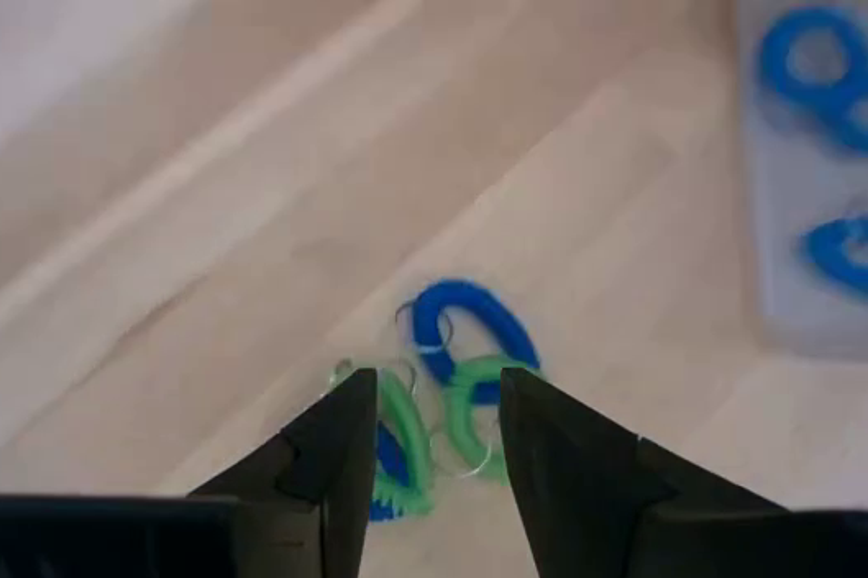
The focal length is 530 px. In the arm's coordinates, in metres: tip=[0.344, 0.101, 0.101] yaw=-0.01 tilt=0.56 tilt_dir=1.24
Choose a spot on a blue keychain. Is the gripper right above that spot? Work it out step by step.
Blue keychain: pixel (831, 99)
Going straight down, the gripper lands at: (349, 395)
Error right in the picture ~ 0.229 m
Error up in the picture ~ 0.138 m
Picture right, in the arm's axes = (cos(yaw), sin(yaw)) = (cos(-0.01), sin(-0.01)) = (1.000, -0.010)
Picture up, in the arm's axes = (-sin(yaw), cos(yaw)) = (0.010, 1.000)
Move = error right * picture right + error up * picture up = 0.229 * (1.000, -0.010) + 0.138 * (0.010, 1.000) = (0.230, 0.136) m
Goal = tip + move = (0.344, 0.101) + (0.230, 0.136) = (0.574, 0.237) m
Distance to move = sqrt(0.230**2 + 0.136**2) = 0.267 m
Lined up (within 0.02 m)? 0.267 >= 0.02, so no
